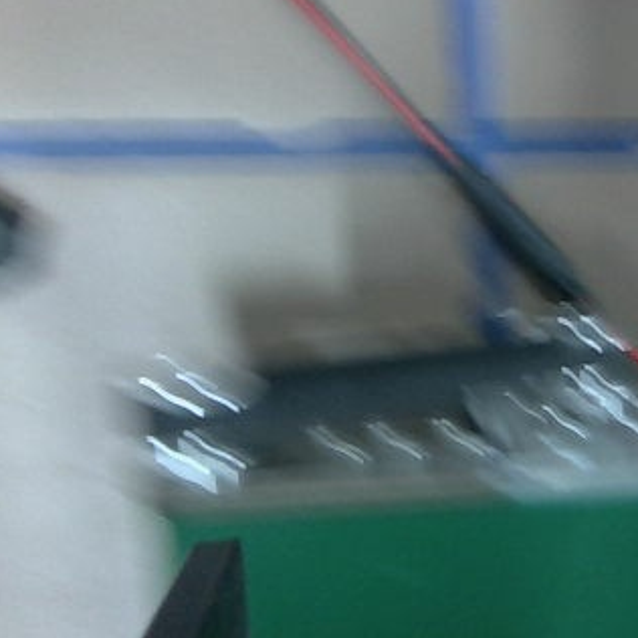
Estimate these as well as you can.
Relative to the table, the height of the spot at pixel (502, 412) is five centimetres.
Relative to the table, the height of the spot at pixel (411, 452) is seven centimetres.
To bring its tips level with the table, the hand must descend thirteen centimetres.
